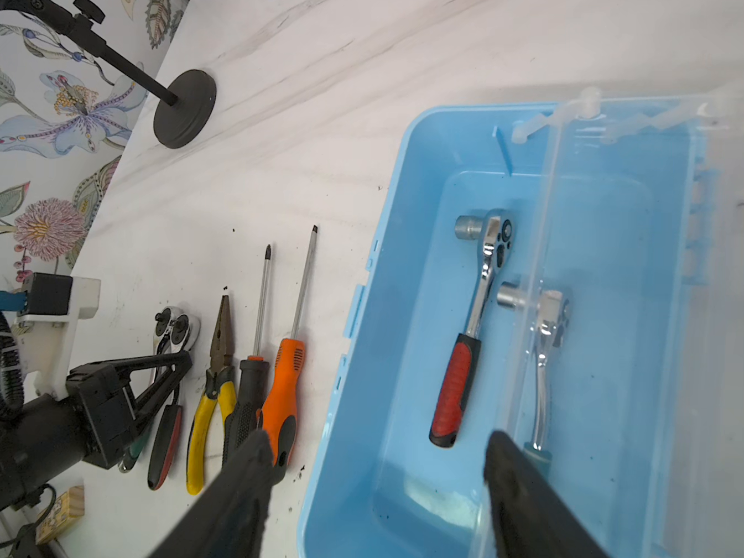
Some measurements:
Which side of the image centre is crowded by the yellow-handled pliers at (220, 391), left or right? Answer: Left
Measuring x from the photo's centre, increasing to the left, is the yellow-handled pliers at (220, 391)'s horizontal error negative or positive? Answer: Positive
